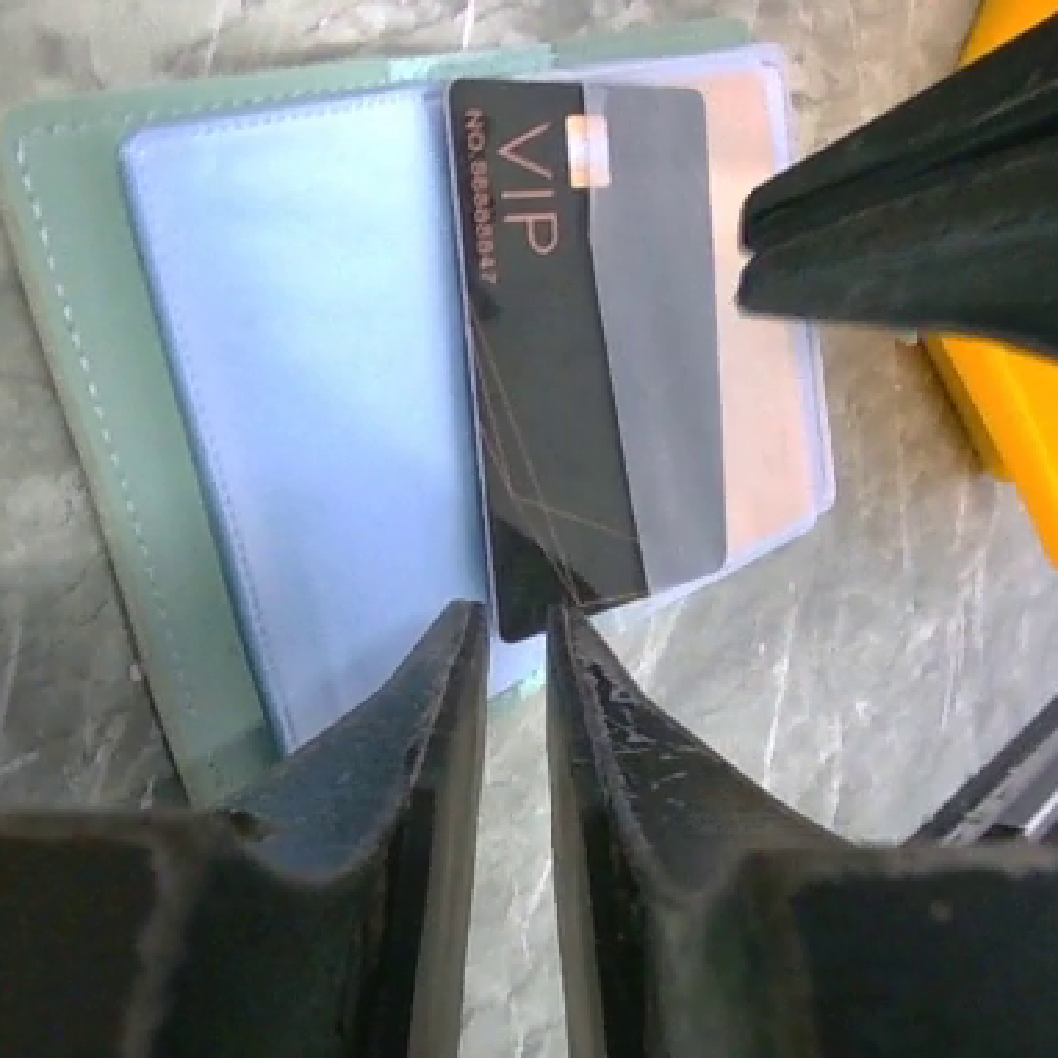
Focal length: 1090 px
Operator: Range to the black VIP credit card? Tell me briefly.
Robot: That's 6.7 in.
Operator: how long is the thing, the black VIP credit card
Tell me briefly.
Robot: My estimate is 3.3 in.
